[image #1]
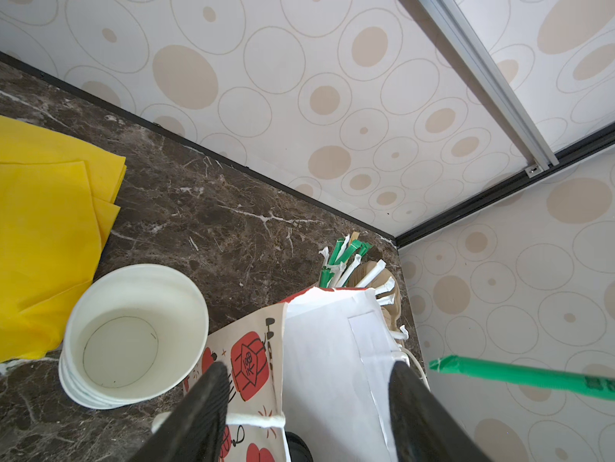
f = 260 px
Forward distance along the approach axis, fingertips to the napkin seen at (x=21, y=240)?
17.4 cm
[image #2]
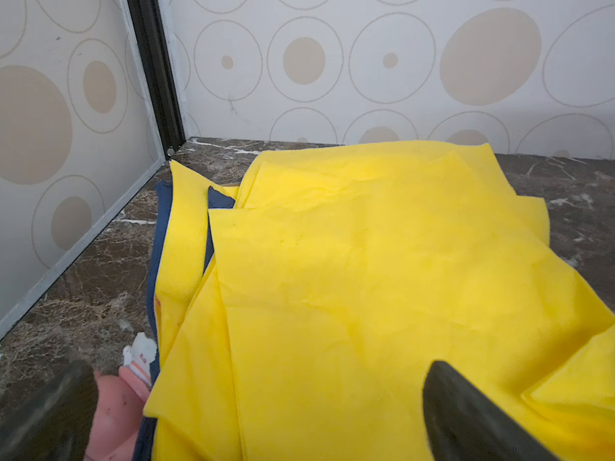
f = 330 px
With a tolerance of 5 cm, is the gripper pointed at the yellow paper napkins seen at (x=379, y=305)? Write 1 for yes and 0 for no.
0
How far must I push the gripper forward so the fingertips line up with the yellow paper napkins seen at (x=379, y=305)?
7.6 cm
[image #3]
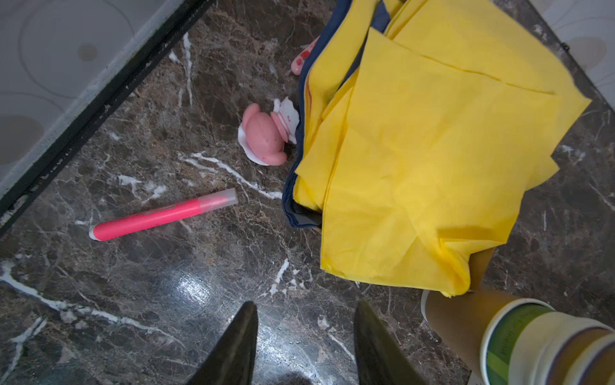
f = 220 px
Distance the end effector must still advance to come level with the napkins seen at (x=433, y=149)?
13.8 cm
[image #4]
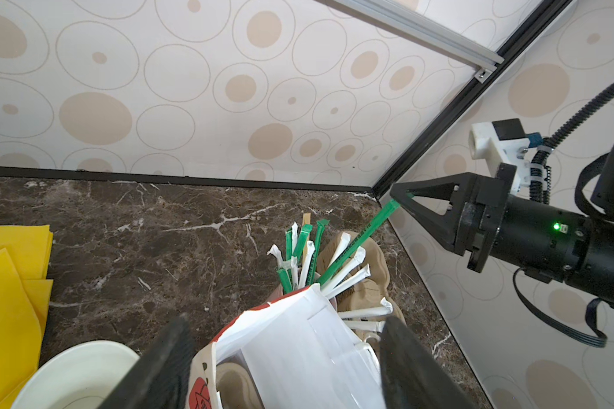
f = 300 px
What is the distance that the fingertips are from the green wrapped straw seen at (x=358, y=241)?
34.3 cm
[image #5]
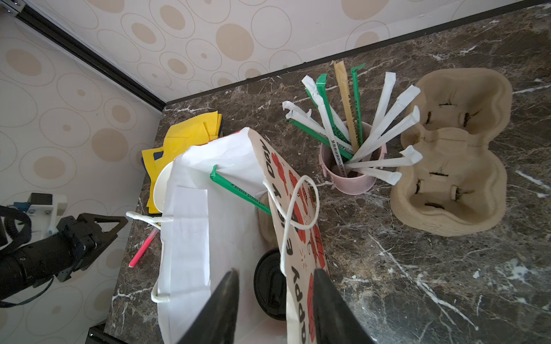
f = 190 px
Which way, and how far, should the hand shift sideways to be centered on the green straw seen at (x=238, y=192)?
6.0 cm to the left
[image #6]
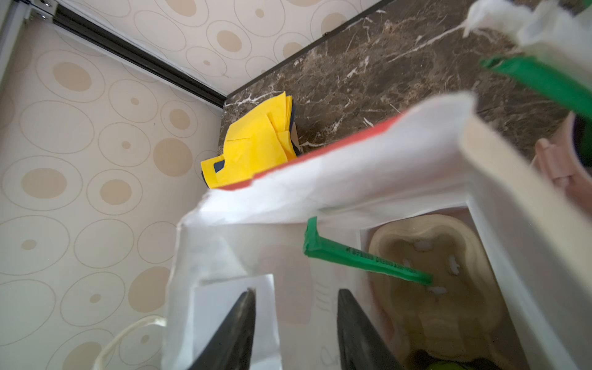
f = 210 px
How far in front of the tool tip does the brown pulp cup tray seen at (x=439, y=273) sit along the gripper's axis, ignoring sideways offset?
10.5 cm
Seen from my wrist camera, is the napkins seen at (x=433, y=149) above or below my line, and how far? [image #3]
2.9 cm up
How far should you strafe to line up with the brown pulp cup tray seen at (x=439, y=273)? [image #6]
16.1 cm to the right
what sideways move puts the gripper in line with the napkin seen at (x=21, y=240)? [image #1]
29.8 cm to the left
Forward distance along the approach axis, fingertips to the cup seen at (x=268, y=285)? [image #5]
11.7 cm
